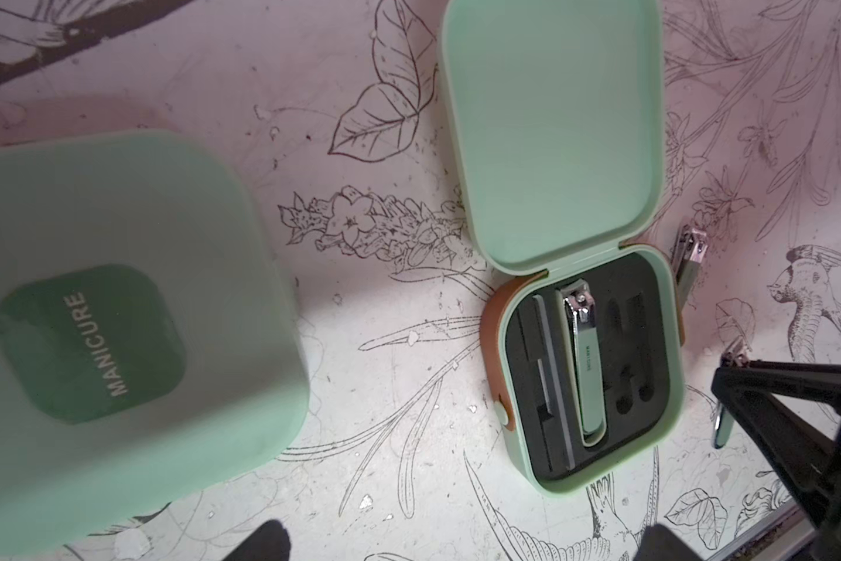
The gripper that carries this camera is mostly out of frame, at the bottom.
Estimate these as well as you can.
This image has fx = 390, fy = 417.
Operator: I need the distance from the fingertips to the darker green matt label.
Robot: 4.9 in.
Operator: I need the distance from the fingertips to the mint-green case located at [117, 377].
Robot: 4.5 in.
